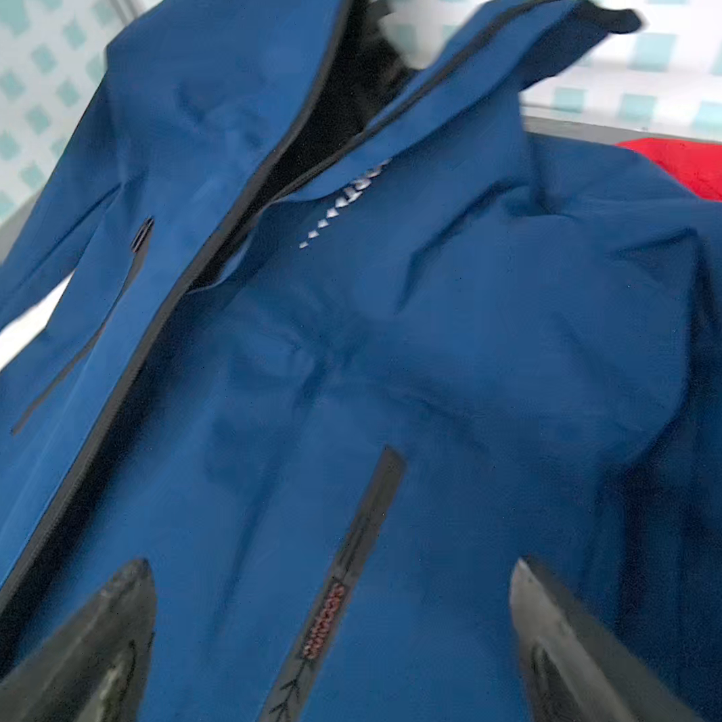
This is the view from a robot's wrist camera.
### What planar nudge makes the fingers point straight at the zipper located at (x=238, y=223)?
Adjust 0.056 m to the left and 0.026 m up.

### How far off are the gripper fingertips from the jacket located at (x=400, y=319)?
Estimated at 0.193 m.

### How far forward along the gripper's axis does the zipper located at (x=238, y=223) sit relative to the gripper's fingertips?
About 0.194 m along the axis.

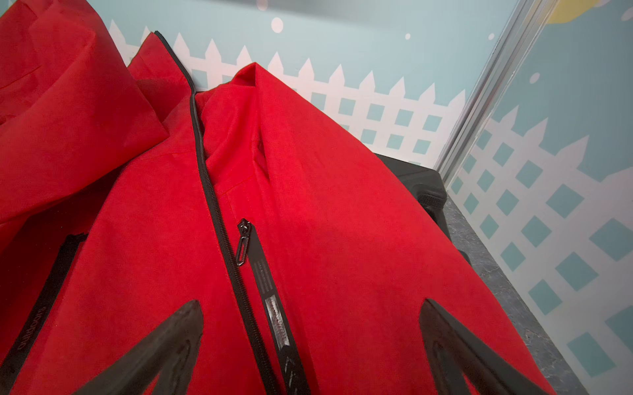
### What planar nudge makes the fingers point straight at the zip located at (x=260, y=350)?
Adjust 0.038 m to the left and 0.081 m down.

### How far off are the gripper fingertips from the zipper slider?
Estimated at 0.129 m.

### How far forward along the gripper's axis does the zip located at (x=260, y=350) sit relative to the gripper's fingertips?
About 0.033 m along the axis.

